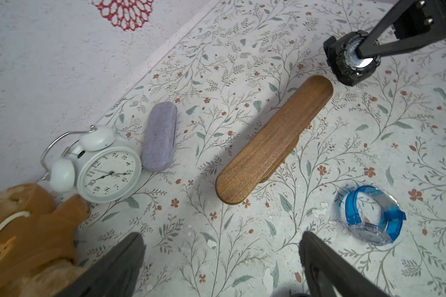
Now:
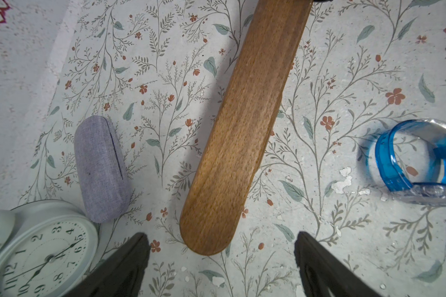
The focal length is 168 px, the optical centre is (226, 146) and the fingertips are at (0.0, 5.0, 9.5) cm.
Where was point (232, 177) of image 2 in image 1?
[256, 166]
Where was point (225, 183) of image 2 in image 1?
[251, 167]
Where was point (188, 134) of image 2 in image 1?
[226, 139]
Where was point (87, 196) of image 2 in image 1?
[147, 147]
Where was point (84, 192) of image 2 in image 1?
[146, 144]
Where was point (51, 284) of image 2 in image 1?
[102, 191]
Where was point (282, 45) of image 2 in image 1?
[307, 110]
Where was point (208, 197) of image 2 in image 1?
[239, 170]
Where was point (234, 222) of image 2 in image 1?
[248, 191]
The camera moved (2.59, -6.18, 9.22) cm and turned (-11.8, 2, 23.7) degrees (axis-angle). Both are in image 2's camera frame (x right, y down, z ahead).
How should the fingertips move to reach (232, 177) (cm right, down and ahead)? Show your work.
Match in image 1: (256, 166)
Lens distortion: small
With the camera's turn undone = (256, 166) rotated by (11.8, -2, -23.7) degrees = (249, 120)
Parallax in y = 120 - 177 = -57 px
Pixels from centre = 120 - 146 = -26 px
Depth = (focal length * move down - pixels from centre * move ahead) / parallax = (168 * (-6.18) - (-26) * 9.22) / (-57) = (-1038.24 - (-239.72)) / (-57) = -798.52 / (-57) = 14.0 cm
Right of the camera = (x - centre x) * depth / focal length = (232 - 226) * 14.0 / 168 = 0.5 cm
Down from the camera = (y - centre y) * depth / focal length = (177 - 146) * 14.0 / 168 = 2.6 cm
From the fingertips = (right, down, depth) - fingertips = (0.5, 2.6, 14.0) - (0.0, 5.0, 9.5) = (0.5, -2.4, 4.5) cm
Would the fingertips close on that exact spot? no
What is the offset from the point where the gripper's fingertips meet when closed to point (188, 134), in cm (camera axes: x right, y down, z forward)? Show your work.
Match in image 1: (226, 139)
Lens distortion: small
With the camera's turn undone = (226, 139) rotated by (11.8, -2, -23.7) degrees = (210, 106)
Parallax in y = 106 - 134 = -28 px
Pixels from centre = 106 - 146 = -40 px
Depth = (focal length * move down - pixels from centre * move ahead) / parallax = (168 * (-6.18) - (-40) * 9.22) / (-28) = (-1038.24 - (-368.8)) / (-28) = -669.44 / (-28) = 23.9 cm
Right of the camera = (x - centre x) * depth / focal length = (188 - 226) * 23.9 / 168 = -5.4 cm
Down from the camera = (y - centre y) * depth / focal length = (134 - 146) * 23.9 / 168 = -1.7 cm
From the fingertips = (right, down, depth) - fingertips = (-5.4, -1.7, 23.9) - (0.0, 5.0, 9.5) = (-5.4, -6.7, 14.4) cm
Would the fingertips close on that exact spot? no
